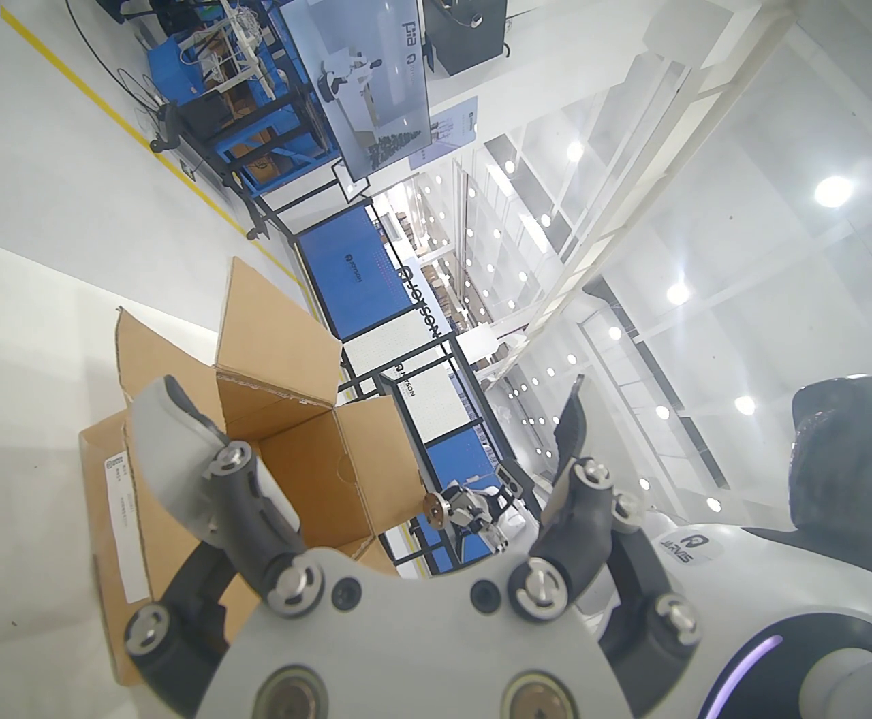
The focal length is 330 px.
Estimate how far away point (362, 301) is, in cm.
367.9
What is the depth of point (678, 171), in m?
3.919
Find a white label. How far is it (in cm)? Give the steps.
Position in the image: (122, 530)
Opposite edges: (114, 455), (137, 601)
Apparent span = √((137 − 114)² + (601 − 455)²) = 148 px
Actual span ≈ 12.8 cm
Distance from the camera = focal length × actual span ÷ apparent span = 330 × 12.8 ÷ 148 = 28.5 cm
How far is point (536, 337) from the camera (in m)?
6.557
